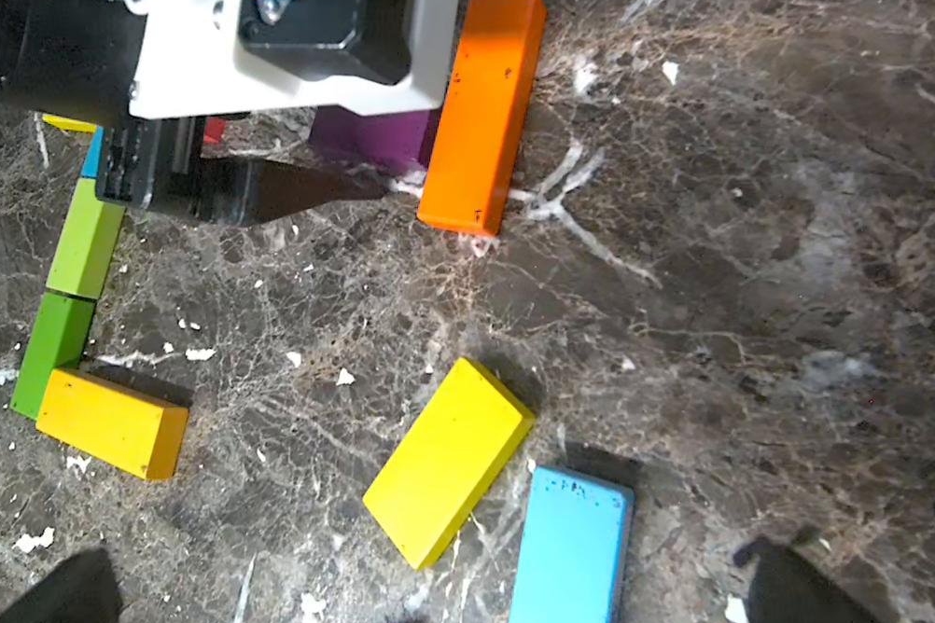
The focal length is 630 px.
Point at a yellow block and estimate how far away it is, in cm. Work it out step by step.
Pixel: (473, 424)
Edges: (392, 539), (501, 384)
Apparent span = √((501 − 392)² + (539 − 384)²) = 189 px
True span ≈ 6.2 cm
Distance = focal length × true span ÷ apparent span = 630 × 6.2 ÷ 189 = 20.7 cm
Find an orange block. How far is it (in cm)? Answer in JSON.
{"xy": [505, 16], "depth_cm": 24.2}
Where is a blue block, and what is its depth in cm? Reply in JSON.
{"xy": [573, 537], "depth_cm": 18.6}
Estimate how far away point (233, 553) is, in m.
0.261
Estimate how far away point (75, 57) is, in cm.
17.3
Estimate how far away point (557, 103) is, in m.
0.238
